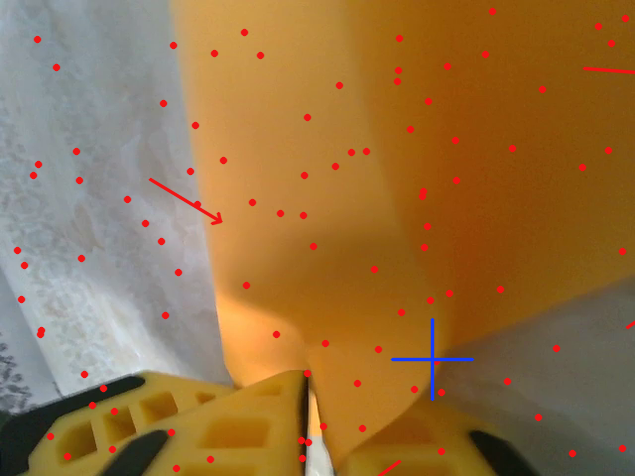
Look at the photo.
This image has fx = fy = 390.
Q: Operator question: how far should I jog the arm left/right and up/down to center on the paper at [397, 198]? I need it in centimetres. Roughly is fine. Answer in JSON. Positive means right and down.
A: {"right_cm": 1, "down_cm": -5}
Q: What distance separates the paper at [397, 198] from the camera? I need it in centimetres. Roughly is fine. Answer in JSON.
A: {"estimate_cm": 7}
